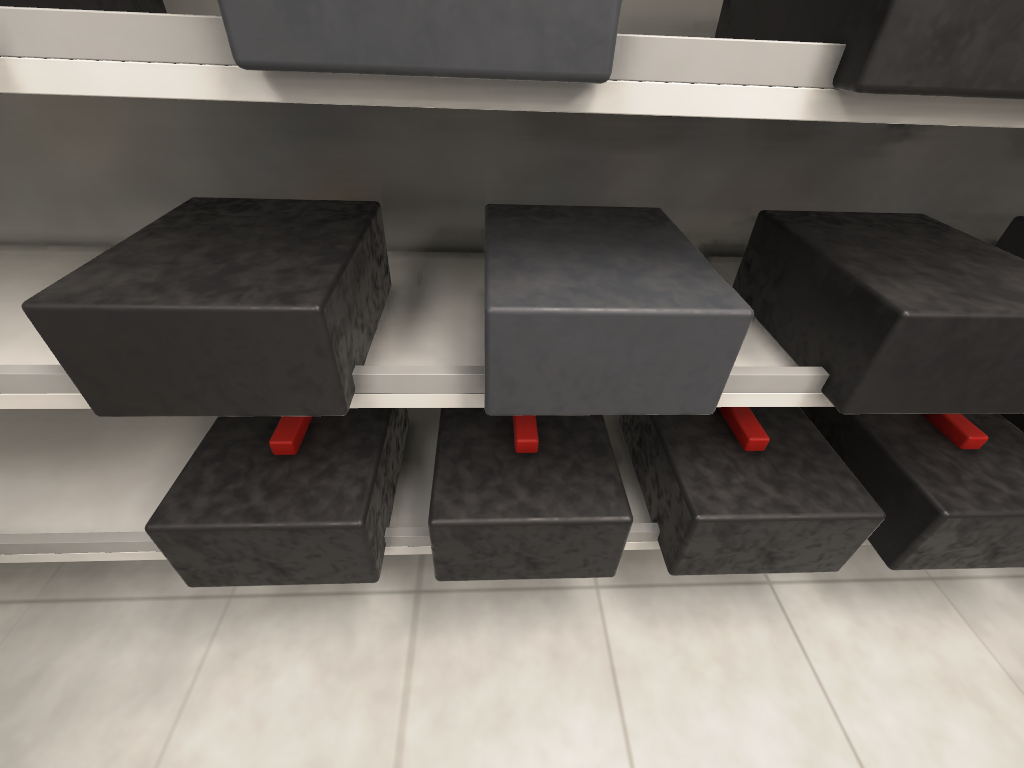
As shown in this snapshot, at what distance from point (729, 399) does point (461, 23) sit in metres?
0.83

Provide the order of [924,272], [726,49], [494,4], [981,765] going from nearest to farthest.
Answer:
[494,4] → [726,49] → [924,272] → [981,765]

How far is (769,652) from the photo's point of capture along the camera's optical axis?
1.43 m

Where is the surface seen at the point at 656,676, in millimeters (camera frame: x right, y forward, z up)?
(424, 1364, -858)

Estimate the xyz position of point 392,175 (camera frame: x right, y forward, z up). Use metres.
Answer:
(-0.353, 1.372, 0.616)

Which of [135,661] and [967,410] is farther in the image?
[135,661]

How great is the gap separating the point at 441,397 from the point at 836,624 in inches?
59.47

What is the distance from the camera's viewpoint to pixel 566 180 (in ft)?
4.60

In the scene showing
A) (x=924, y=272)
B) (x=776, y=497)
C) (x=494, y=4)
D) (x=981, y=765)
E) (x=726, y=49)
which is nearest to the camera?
(x=494, y=4)

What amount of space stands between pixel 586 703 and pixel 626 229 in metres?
1.27

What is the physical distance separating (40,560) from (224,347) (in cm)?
106.5

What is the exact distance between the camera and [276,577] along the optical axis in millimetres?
1154

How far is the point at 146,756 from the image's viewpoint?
1.18 metres

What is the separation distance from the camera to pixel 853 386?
90.9cm

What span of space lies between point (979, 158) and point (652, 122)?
103.5 centimetres

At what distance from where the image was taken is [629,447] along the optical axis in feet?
5.17

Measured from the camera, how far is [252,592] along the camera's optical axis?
1.52 m

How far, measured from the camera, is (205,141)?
129.6cm

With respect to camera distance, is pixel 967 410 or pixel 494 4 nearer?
pixel 494 4

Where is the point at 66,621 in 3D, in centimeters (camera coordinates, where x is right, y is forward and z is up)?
(-136.5, 142.5, -72.8)

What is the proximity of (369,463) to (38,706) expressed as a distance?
44.60 inches

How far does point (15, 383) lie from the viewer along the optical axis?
2.927 ft

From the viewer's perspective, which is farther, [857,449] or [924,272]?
[857,449]
